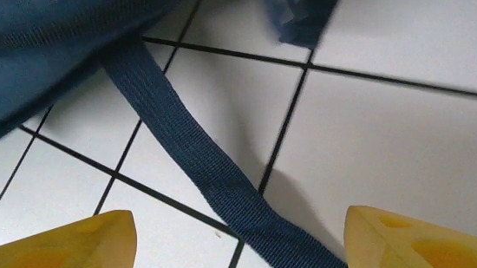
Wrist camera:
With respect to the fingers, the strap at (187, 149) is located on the left.
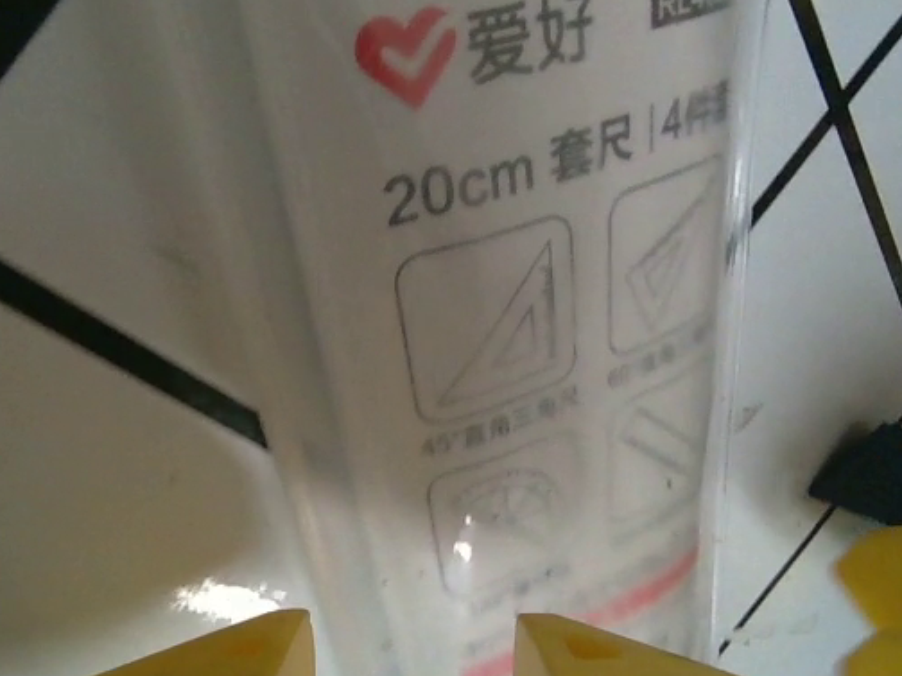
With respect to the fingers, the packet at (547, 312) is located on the right.
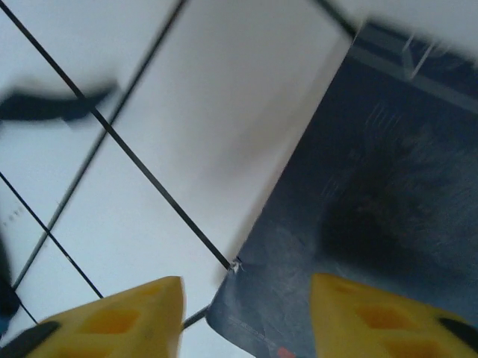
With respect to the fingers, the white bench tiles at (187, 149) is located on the left.
